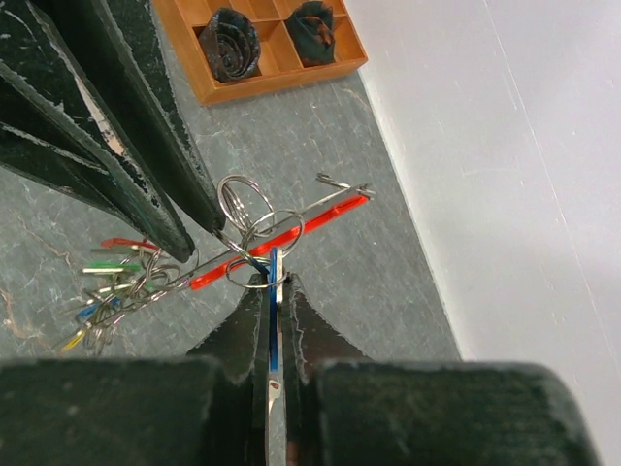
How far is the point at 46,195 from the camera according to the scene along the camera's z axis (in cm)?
42.1

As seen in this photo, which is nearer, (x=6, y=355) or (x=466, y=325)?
(x=6, y=355)

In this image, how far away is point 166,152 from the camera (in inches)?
5.09

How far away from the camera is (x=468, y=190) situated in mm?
757

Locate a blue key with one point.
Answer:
[272,320]

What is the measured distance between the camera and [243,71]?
55.9 centimetres

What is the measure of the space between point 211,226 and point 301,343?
0.070 meters

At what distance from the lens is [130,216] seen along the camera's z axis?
134 mm

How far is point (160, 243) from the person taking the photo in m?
0.135

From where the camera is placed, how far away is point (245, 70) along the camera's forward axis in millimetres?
555

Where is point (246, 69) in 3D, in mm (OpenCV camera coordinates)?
(-85, -218, 555)

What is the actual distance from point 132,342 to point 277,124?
38.0 centimetres

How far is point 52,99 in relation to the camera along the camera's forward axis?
100mm

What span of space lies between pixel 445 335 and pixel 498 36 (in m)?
0.514

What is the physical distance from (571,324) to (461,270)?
0.191m

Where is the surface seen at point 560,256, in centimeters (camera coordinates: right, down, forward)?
(39.2, 3.7, 68.3)

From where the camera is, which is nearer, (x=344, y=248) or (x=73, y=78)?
(x=73, y=78)

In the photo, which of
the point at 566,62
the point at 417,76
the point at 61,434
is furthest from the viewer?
the point at 417,76
